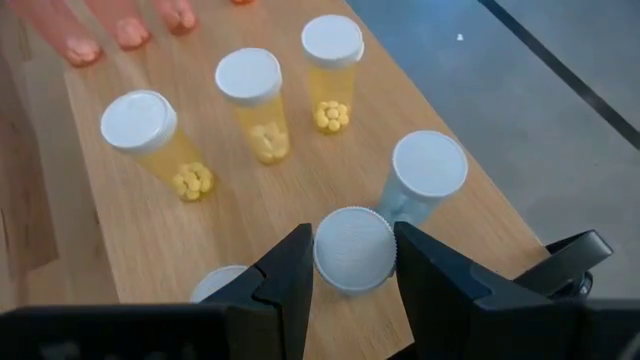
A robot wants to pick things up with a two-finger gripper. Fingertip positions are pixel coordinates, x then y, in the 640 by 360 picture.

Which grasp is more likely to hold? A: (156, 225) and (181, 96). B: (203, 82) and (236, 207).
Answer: A

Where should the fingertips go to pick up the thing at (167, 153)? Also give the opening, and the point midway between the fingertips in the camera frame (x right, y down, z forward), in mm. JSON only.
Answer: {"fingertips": [[125, 191], [212, 122]], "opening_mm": 49, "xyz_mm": [-72, -12, 148]}

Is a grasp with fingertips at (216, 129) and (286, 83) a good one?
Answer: Yes

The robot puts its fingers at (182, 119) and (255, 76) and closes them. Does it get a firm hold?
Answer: No

